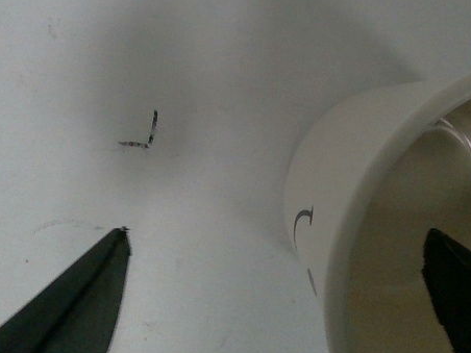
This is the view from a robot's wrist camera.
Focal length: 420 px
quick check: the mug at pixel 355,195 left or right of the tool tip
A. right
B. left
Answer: A. right
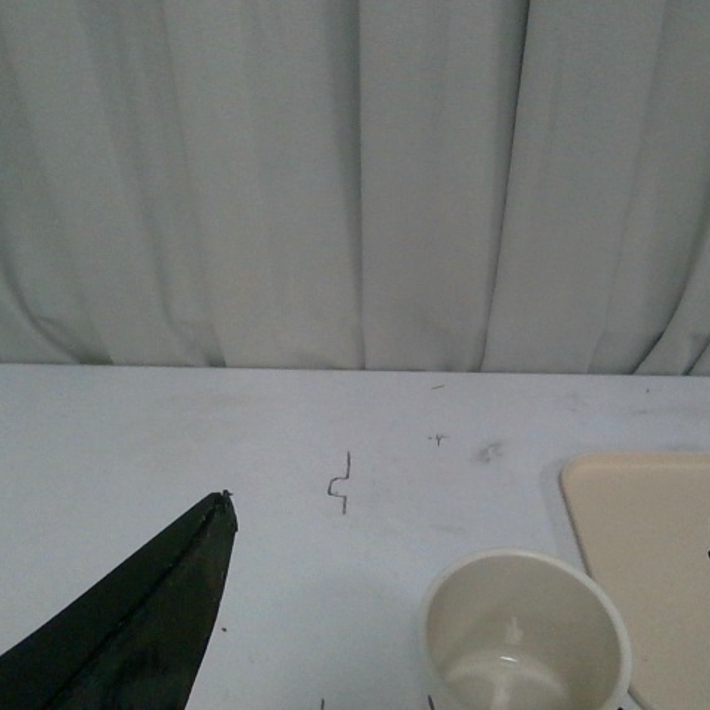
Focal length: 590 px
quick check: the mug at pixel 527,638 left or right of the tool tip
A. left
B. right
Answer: B. right
